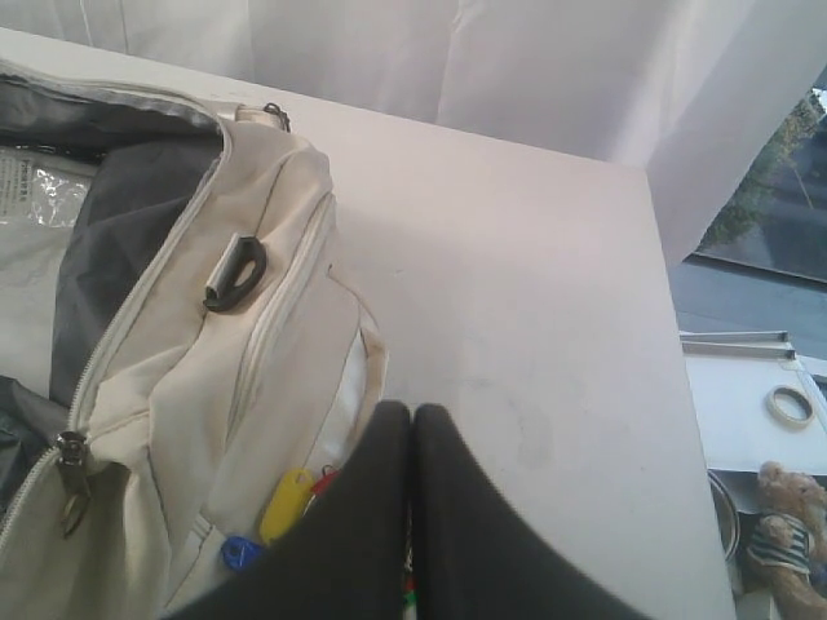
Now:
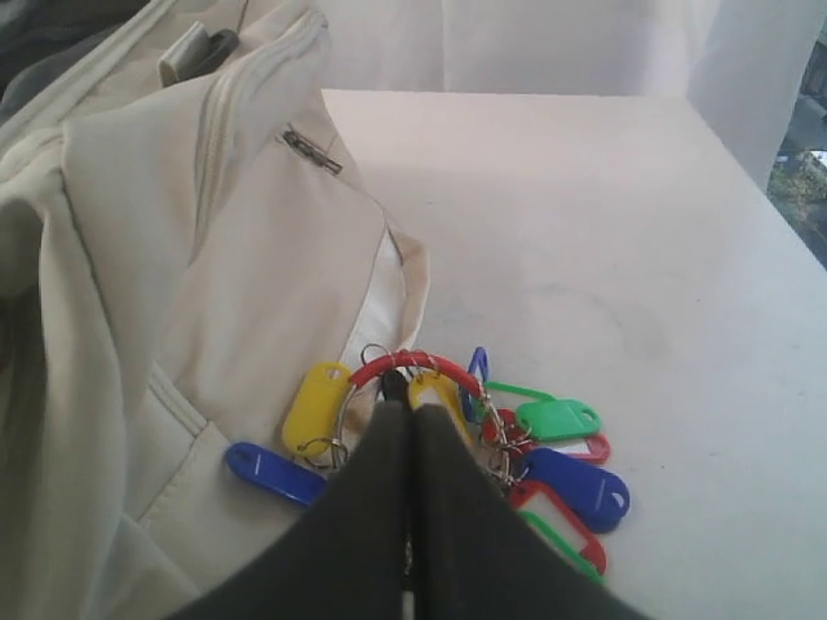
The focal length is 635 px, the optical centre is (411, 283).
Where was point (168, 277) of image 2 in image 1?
[204, 488]
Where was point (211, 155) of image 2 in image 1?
[241, 403]
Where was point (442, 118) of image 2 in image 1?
[427, 161]
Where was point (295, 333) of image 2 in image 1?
[277, 443]
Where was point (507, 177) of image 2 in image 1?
[469, 249]
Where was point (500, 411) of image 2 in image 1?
hidden
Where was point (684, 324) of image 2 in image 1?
[569, 435]
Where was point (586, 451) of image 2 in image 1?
hidden
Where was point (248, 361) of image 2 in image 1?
[242, 471]
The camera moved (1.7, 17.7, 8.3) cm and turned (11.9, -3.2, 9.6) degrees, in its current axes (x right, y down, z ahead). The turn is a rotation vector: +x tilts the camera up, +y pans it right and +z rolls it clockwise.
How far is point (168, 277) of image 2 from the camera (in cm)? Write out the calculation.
In image 1: (204, 488)
Lens distortion: small
Corrected for the turn = (204, 488) rotated by (-11.9, 3.2, -9.6) degrees = (275, 674)
Parallax in y = 674 - 277 = 397 px
Pixels from centre = 674 - 283 = 391 px
Depth = (focal length × move down - pixels from centre × move ahead) / parallax = (635 × 17.7 - 391 × 8.3) / 397 = (11239.5 - 3245.3) / 397 = 7994.2 / 397 = 20.1 cm
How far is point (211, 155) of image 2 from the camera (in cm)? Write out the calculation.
In image 1: (241, 403)
Lens distortion: small
Corrected for the turn = (241, 403) rotated by (-11.9, 3.2, -9.6) degrees = (303, 570)
Parallax in y = 570 - 155 = 415 px
Pixels from centre = 570 - 283 = 287 px
Depth = (focal length × move down - pixels from centre × move ahead) / parallax = (635 × 17.7 - 287 × 8.3) / 415 = (11239.5 - 2382.1) / 415 = 8857.4 / 415 = 21.3 cm
